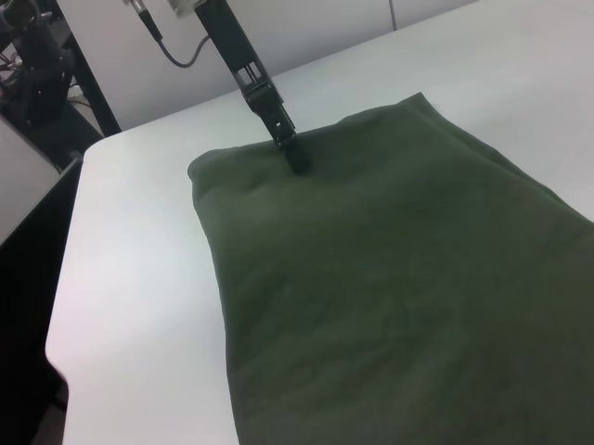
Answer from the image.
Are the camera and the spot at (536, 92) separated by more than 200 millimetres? yes
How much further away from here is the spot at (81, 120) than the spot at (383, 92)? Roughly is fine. 956 millimetres
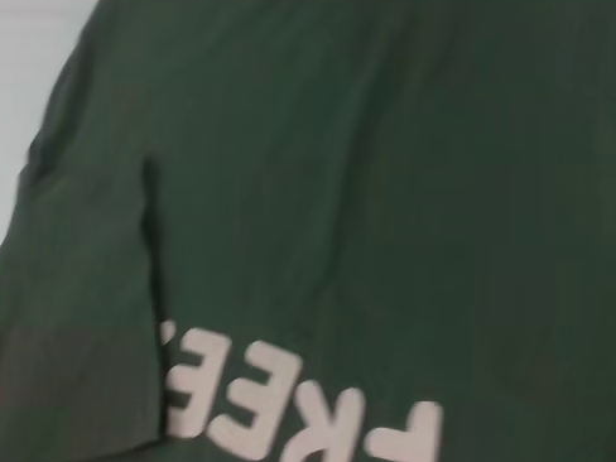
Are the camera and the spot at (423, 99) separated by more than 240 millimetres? yes
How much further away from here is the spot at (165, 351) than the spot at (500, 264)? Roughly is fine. 66 millimetres
